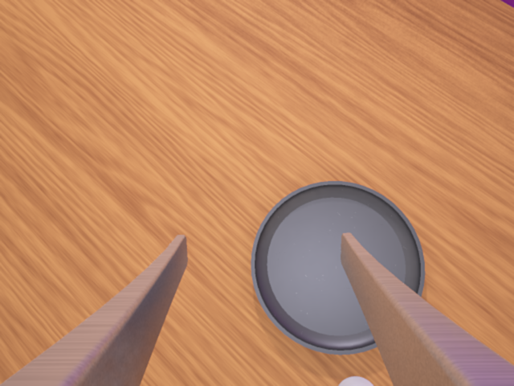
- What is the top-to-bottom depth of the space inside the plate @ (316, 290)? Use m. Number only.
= 0.008
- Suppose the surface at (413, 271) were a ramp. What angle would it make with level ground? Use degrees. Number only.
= 32
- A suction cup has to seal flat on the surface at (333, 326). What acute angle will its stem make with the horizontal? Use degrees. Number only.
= 90
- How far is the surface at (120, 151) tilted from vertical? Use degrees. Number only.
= 90
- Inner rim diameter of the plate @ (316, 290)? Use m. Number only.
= 0.129
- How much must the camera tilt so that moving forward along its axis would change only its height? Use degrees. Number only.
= 15
